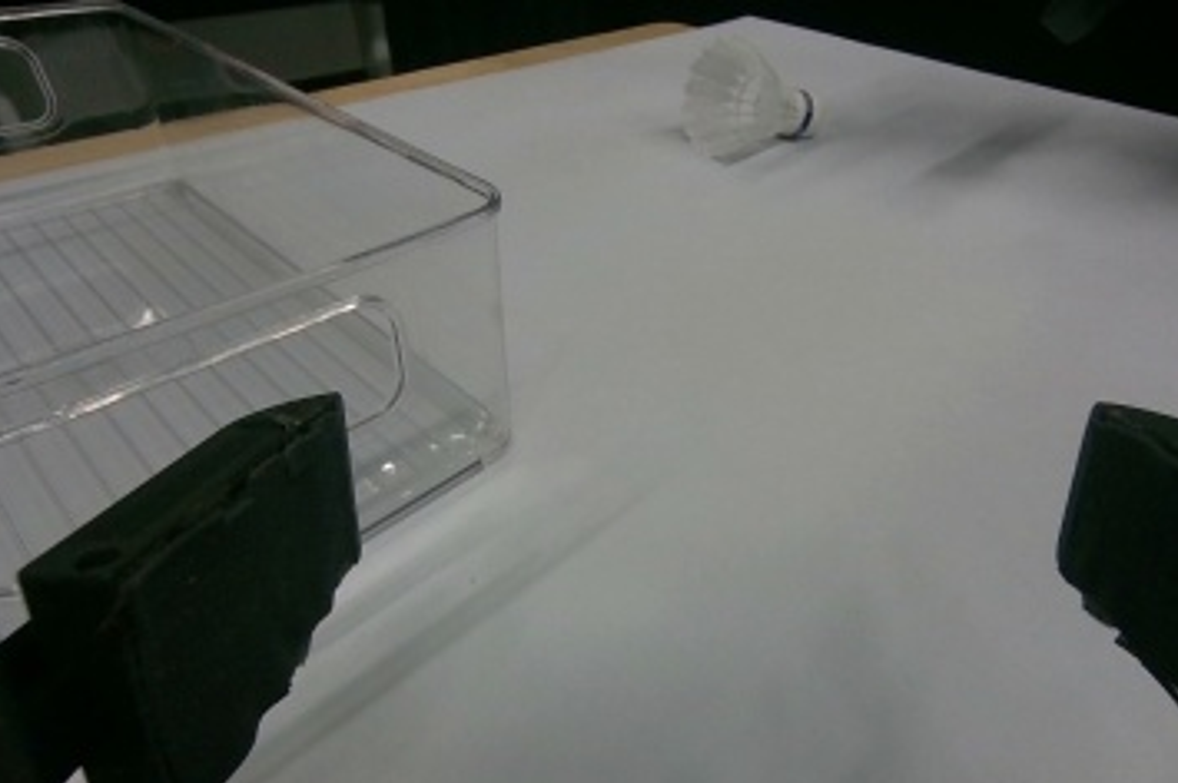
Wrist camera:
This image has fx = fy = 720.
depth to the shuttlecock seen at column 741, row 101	396 mm
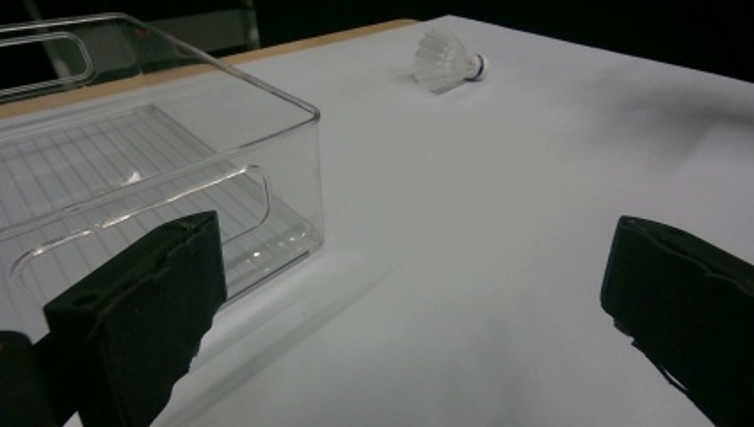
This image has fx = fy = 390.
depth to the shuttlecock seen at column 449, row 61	396 mm
